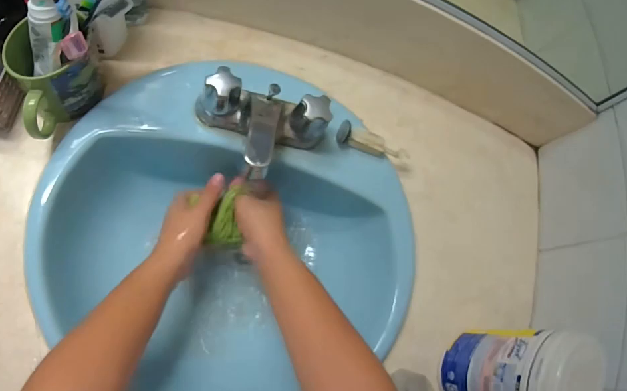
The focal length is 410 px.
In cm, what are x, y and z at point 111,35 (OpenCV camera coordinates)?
(-24.0, -21.4, 44.4)

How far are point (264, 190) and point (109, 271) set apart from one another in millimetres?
221

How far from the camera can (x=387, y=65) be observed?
57.5cm

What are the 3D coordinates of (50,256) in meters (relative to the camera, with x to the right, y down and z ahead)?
(-0.290, 0.062, 0.382)

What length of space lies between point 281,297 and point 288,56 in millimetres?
331

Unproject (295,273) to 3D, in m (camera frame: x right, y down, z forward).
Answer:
(-0.017, 0.077, 0.400)

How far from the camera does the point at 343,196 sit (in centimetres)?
51.7

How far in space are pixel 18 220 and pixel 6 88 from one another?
0.544 feet

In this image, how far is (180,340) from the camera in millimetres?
493

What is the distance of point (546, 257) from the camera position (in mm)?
612

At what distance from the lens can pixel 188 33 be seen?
1.670ft

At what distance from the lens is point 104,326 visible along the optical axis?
295 mm

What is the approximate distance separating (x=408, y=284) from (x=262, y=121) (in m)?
0.262

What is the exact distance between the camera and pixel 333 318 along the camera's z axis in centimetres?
37.9

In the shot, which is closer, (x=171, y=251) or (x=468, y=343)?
(x=171, y=251)

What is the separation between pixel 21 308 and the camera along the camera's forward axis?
0.355 metres

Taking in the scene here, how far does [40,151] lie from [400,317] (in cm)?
48.7

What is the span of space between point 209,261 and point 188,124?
0.644ft

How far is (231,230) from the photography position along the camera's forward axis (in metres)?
0.460
